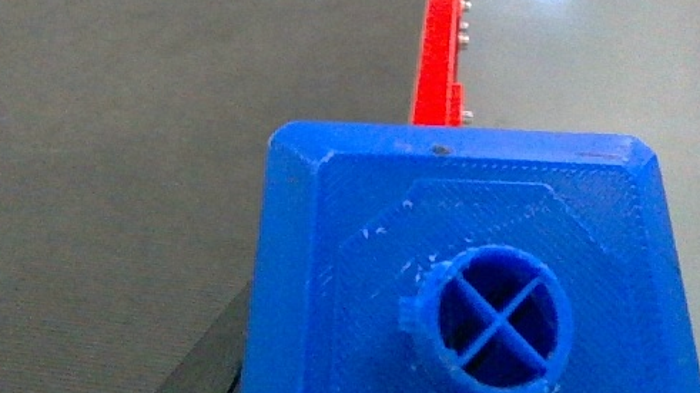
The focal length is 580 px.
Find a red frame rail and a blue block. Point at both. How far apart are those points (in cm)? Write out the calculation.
Red frame rail: pixel (438, 91), depth: about 50.0 cm
Blue block: pixel (469, 298), depth: about 6.1 cm
Offset in the image plane: about 7.0 cm
Depth offset = 50.0 - 6.1 = 43.9 cm
Straight-line distance = sqrt(offset in the image plane^2 + depth offset^2) = sqrt(7.0^2 + 43.9^2) = 44.5 cm
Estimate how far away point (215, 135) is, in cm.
45.5
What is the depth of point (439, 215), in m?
0.064
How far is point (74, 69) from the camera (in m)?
0.540
